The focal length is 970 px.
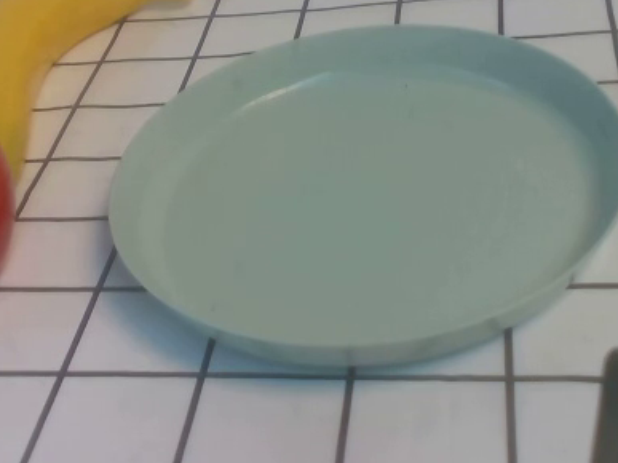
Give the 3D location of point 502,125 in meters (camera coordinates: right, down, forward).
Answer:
(0.078, -0.043, 0.391)

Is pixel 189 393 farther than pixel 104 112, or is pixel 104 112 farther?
pixel 104 112

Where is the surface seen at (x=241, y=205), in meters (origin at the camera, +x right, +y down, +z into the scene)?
(-0.026, -0.010, 0.374)

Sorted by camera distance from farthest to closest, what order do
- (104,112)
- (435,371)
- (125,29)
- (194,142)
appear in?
(125,29) → (104,112) → (194,142) → (435,371)

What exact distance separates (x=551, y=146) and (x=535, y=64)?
43mm

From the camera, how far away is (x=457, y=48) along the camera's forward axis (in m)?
0.419

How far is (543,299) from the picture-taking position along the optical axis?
11.99 inches

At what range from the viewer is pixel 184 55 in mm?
478

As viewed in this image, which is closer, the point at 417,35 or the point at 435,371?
the point at 435,371

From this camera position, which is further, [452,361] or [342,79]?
[342,79]

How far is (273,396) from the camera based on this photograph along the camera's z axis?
0.302 m

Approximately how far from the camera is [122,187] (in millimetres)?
368

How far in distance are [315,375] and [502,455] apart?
0.211 feet

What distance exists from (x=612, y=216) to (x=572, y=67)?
8.5 cm

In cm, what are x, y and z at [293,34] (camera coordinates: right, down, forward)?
(-0.8, -9.7, 47.9)

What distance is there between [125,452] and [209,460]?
0.027 m

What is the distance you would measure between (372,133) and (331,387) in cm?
13.3

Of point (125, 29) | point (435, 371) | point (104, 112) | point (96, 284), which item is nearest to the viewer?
point (435, 371)

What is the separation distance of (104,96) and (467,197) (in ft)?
0.624

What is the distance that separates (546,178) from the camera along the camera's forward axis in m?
0.361

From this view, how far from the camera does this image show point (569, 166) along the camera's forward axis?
1.195 feet

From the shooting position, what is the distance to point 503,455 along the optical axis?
0.898ft

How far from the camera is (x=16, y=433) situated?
0.306 metres
